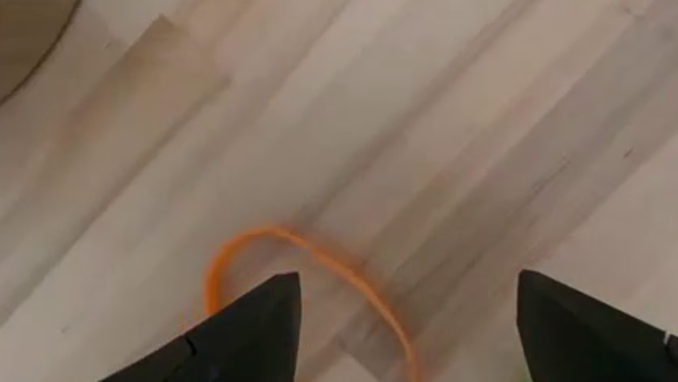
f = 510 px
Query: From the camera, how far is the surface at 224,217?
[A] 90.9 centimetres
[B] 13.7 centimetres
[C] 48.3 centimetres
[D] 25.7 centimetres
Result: B
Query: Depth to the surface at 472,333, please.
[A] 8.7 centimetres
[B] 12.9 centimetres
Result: B
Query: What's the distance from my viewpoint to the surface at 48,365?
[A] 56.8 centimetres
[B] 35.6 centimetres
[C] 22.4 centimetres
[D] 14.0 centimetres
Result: D
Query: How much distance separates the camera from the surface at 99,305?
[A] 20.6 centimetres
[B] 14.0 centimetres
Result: B
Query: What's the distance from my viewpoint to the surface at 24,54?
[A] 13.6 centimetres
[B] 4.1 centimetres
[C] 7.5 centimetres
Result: A
